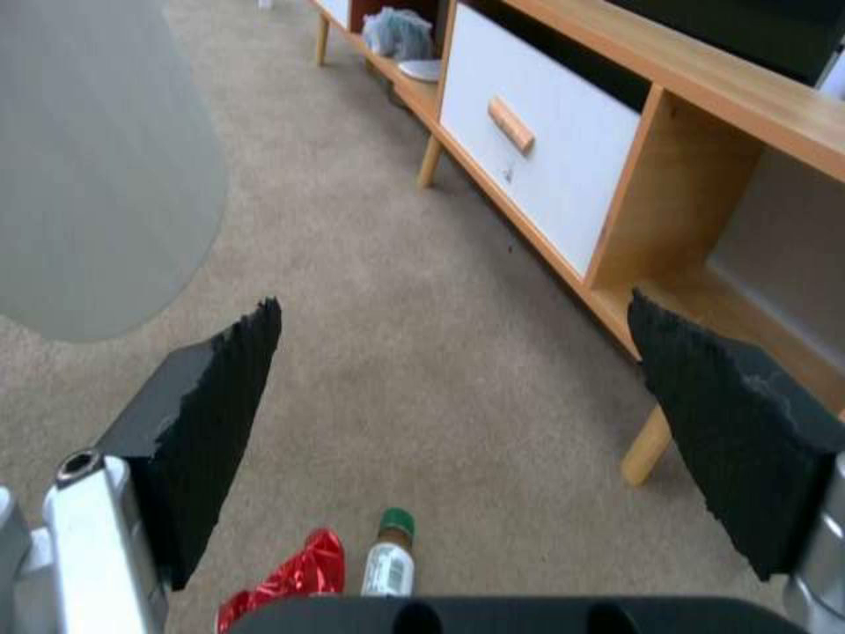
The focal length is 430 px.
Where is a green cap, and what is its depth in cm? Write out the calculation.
Pixel: (397, 518)
Edges: (382, 517), (413, 526)
Apparent size = √((413 − 382)² + (526 − 517)²) = 32 px
Physical size ≈ 3.6 cm
Distance = focal length × physical size / apparent size = 430 × 3.6 / 32 = 48.4 cm
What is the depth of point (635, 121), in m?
0.542
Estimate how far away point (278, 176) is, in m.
1.021
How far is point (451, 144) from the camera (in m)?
0.903
